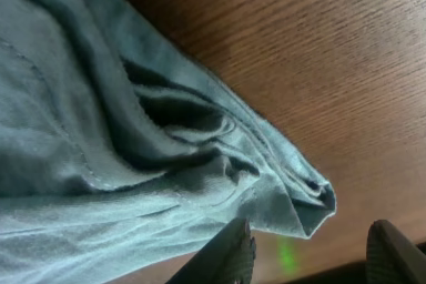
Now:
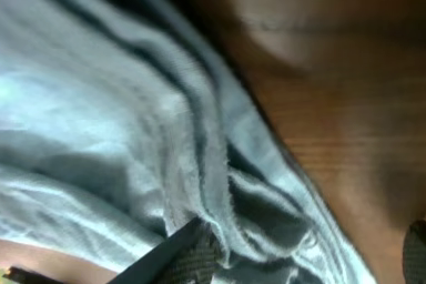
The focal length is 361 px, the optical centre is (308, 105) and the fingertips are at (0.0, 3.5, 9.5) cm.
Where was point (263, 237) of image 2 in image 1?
[186, 131]
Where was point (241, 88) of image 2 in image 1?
out of view
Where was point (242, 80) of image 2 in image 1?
out of view
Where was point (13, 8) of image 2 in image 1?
out of view
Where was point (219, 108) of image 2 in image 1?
[92, 10]
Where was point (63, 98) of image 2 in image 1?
out of view
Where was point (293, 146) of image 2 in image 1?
[180, 39]
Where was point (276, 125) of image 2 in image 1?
[156, 21]
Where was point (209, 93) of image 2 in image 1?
out of view
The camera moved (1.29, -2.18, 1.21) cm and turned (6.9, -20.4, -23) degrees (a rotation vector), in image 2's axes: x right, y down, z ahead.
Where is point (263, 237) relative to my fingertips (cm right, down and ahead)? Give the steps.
In image 1: (186, 131)
Lens distortion: small
With the camera's turn undone = (186, 131) rotated by (-6.9, 20.4, 23) degrees = (306, 149)
Parallax in y = 149 - 237 = -88 px
Pixels from centre = 149 - 105 = 44 px
Depth = (focal length * move down - pixels from centre * move ahead) / parallax = (361 * (-2.18) - 44 * 1.21) / (-88) = (-786.98 - 53.24) / (-88) = -840.22 / (-88) = 9.5 cm
Right of the camera = (x - centre x) * depth / focal length = (263 - 308) * 9.5 / 361 = -1.2 cm
Down from the camera = (y - centre y) * depth / focal length = (237 - 105) * 9.5 / 361 = 3.5 cm
From the fingertips = (right, down, depth) - fingertips = (-1.2, 3.5, 9.5) - (0.0, 3.5, 9.5) = (-1.2, 0.0, 0.0) cm
Between the fingers? yes
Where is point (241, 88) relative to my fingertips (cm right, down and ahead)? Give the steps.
In image 1: out of view, so can't triangulate
Depth: about 8.0 cm
Right of the camera = (x - centre x) * depth / focal length = (241 - 308) * 8.0 / 361 = -1.5 cm
Down from the camera = (y - centre y) * depth / focal length = (88 - 105) * 8.0 / 361 = -0.4 cm
From the fingertips = (right, down, depth) - fingertips = (-1.5, -0.4, 8.0) - (0.0, 3.5, 9.5) = (-1.5, -3.9, -1.5) cm
Between the fingers? no
